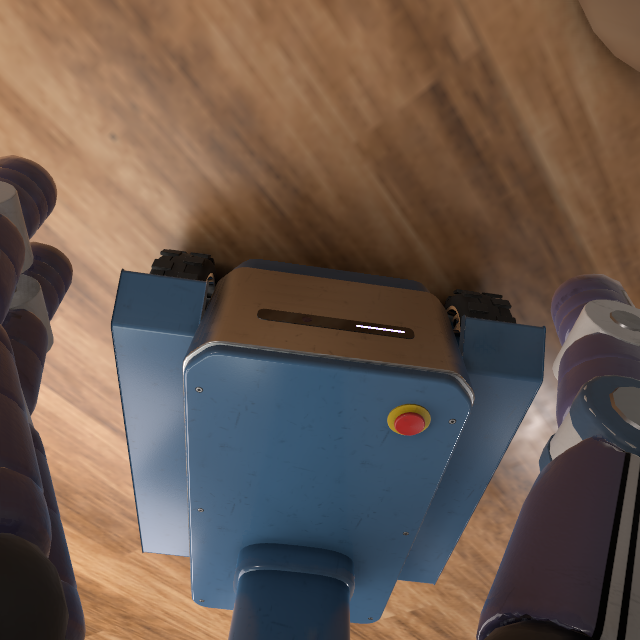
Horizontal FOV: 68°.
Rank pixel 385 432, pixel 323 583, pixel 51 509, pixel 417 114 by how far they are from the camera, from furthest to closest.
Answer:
pixel 323 583, pixel 417 114, pixel 385 432, pixel 51 509

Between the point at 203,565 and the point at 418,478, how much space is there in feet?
1.211

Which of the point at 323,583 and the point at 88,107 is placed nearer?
the point at 88,107

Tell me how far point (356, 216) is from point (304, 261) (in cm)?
10.5

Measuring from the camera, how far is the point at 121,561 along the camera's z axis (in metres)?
1.250

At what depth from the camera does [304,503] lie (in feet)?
2.020

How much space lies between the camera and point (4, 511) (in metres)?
0.044

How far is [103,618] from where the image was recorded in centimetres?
145.2

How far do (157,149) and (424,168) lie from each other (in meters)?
0.356

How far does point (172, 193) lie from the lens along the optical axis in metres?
0.661

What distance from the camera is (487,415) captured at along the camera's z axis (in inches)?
23.96

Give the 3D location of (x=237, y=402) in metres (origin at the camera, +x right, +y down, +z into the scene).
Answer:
(-0.091, 0.091, 0.519)

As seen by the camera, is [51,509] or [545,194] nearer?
[51,509]

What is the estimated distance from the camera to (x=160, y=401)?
2.023ft

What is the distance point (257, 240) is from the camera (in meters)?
0.697

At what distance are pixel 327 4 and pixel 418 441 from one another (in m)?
0.505

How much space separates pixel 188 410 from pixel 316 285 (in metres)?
0.220

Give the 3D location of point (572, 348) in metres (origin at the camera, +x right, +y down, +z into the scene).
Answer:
(0.056, 0.006, 0.104)

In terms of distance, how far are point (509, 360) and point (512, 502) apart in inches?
24.05

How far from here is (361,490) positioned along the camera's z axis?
0.596 metres

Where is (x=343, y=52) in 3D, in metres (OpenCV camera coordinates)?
(0.028, -0.315, 0.554)

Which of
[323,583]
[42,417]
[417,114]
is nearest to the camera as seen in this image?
[417,114]

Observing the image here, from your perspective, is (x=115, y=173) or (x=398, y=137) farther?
(x=115, y=173)
